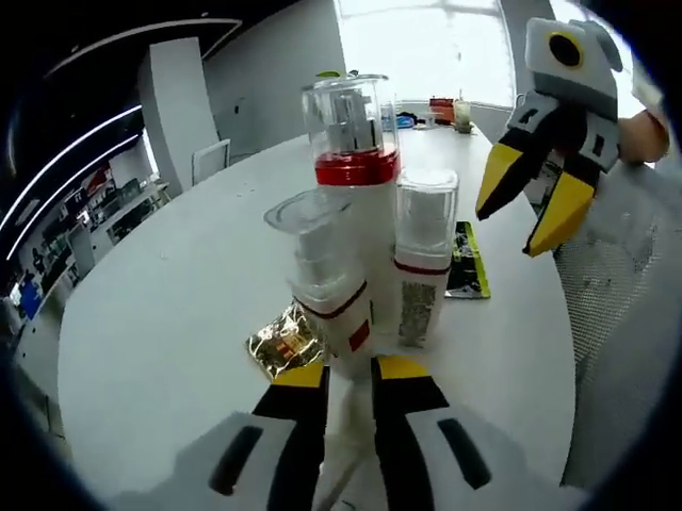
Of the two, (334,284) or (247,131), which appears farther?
(247,131)

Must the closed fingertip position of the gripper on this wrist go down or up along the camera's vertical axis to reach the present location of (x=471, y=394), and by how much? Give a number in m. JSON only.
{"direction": "down", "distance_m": 0.043}

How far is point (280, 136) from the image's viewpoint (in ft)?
8.477

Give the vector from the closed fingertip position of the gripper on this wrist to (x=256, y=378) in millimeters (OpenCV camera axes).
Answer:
(-68, 47, 23)

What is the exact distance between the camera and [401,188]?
0.277ft

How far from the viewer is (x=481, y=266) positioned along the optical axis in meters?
0.200

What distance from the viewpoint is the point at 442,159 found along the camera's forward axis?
503mm

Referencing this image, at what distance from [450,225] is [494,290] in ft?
0.444

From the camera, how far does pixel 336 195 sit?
98 mm

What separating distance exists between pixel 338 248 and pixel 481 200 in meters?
0.081

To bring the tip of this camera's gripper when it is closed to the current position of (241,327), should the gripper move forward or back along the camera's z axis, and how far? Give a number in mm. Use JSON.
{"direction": "forward", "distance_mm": 66}

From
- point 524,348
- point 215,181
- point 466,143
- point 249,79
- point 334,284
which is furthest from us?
point 249,79

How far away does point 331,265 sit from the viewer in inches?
3.31

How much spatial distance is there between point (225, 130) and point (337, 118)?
3.757m

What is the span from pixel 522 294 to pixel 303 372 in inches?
7.84

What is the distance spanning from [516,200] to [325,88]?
0.371m

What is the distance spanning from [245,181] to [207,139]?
8.027 ft

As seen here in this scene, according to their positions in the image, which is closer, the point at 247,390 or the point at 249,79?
the point at 247,390

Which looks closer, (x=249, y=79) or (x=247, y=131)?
(x=249, y=79)

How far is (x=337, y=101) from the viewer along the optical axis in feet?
0.262

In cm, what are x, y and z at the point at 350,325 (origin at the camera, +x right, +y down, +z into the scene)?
(0.2, 3.2, 9.8)

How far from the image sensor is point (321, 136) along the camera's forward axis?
9.3 cm

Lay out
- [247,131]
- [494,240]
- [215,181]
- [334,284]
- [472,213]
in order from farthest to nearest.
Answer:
[247,131], [215,181], [472,213], [494,240], [334,284]

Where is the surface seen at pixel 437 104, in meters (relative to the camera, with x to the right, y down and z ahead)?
(0.566, -0.929, 1.083)

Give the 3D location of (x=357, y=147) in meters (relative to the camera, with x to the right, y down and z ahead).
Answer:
(0.005, -0.048, 0.092)

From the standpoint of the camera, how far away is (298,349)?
16.4cm

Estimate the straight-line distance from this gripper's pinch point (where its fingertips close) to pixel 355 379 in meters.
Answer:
0.040
